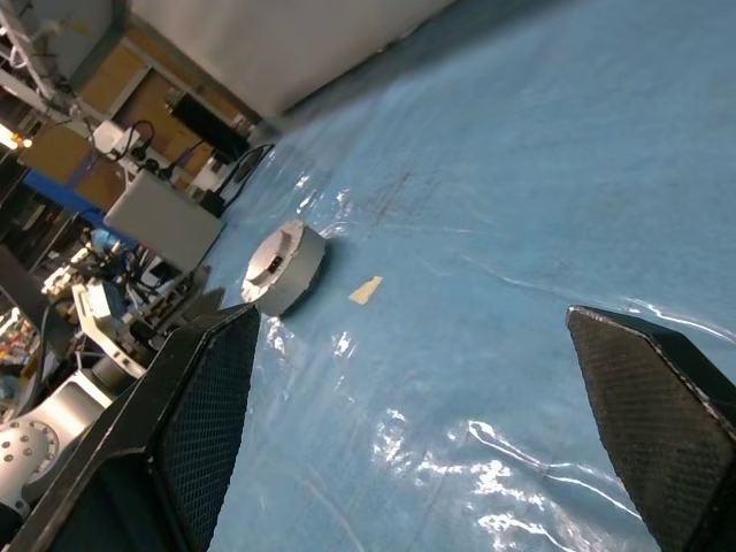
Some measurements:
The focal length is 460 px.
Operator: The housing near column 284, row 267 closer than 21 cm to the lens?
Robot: no
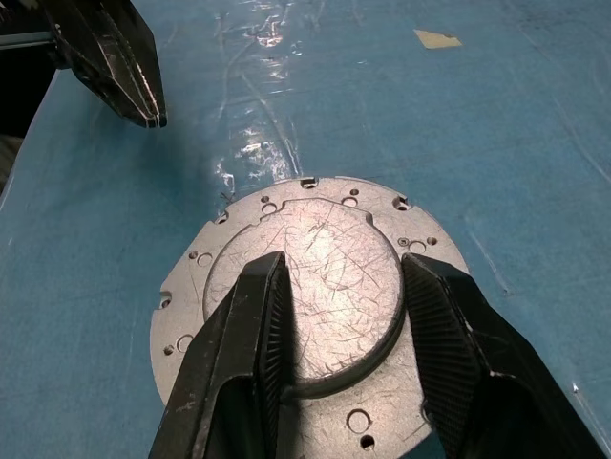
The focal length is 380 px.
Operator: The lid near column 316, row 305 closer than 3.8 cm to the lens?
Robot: no
